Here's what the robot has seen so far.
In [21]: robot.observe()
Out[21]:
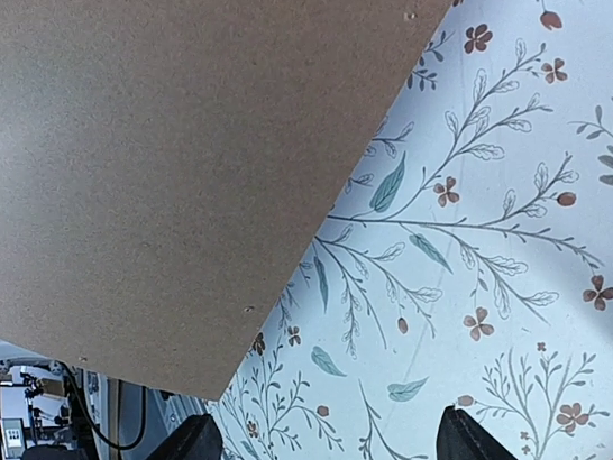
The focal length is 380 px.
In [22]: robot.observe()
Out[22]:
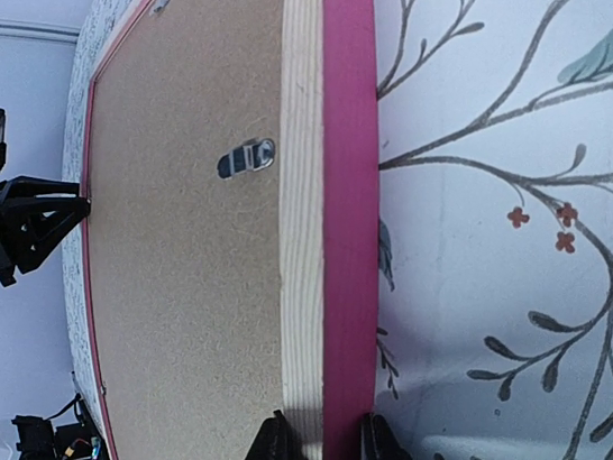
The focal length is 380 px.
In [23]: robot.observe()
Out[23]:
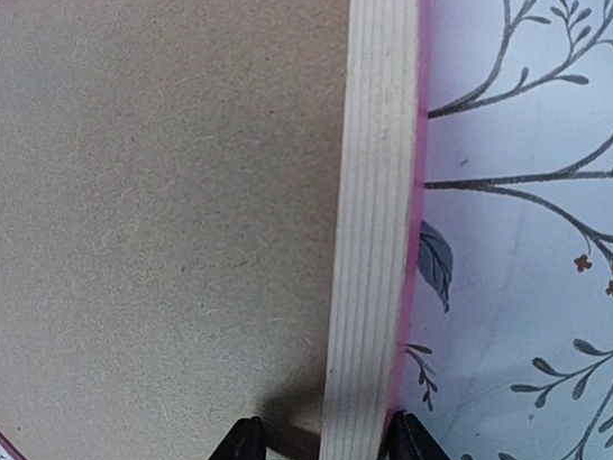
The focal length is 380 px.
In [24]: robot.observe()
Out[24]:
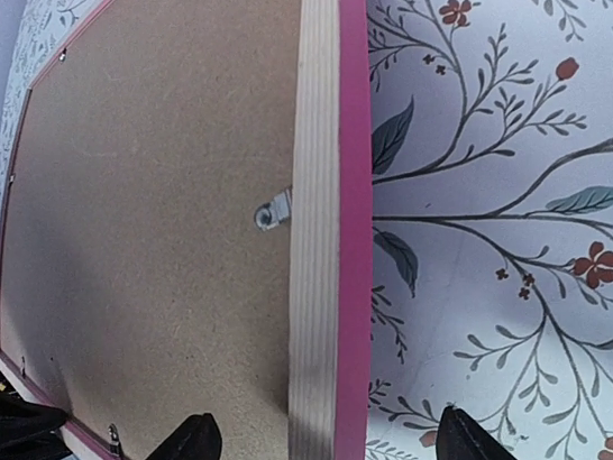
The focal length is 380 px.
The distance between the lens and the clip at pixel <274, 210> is 11.8 cm.
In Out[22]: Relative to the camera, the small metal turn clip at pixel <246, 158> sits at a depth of 12.3 cm.
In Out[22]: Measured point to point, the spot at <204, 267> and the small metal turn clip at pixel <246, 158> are 5.1 cm apart.
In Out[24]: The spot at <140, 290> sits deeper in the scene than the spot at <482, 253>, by 3.0 cm.
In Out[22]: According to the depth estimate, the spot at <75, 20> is 62.5 cm from the camera.
